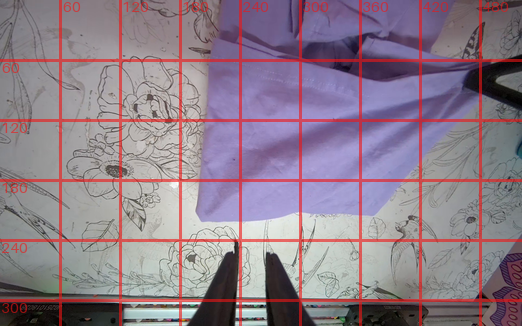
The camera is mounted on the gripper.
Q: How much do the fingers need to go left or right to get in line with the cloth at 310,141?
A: Right: 0.064 meters
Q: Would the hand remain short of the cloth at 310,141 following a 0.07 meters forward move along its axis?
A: Yes
